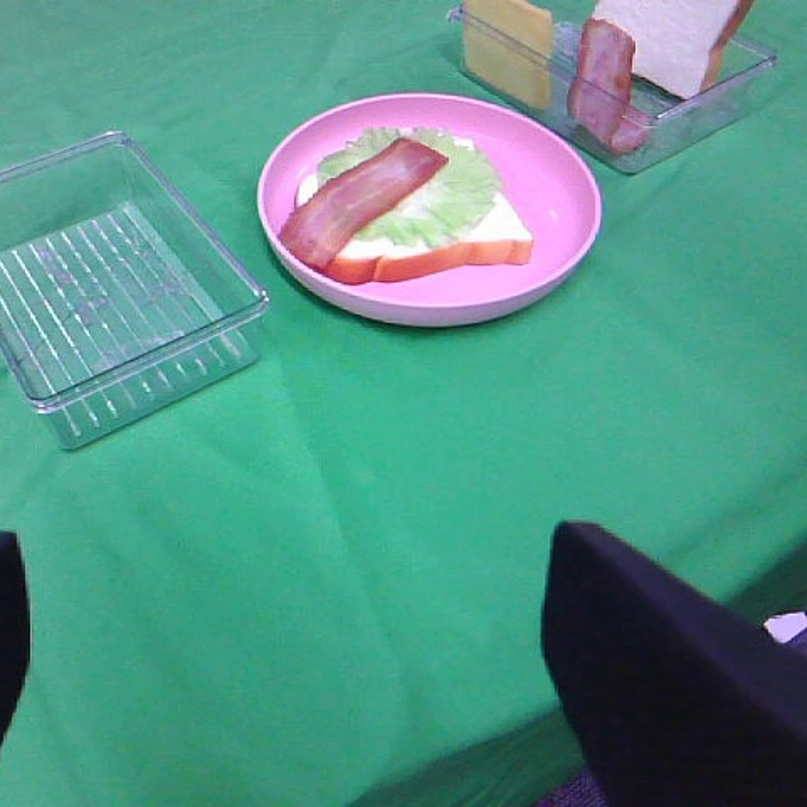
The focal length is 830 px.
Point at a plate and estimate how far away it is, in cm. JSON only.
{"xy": [548, 184], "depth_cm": 54.6}
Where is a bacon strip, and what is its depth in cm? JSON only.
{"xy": [377, 184], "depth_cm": 52.3}
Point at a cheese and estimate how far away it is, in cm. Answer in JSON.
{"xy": [515, 71], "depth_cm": 61.2}
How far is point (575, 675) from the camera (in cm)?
11.1
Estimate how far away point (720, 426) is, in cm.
43.6
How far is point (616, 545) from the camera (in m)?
0.108
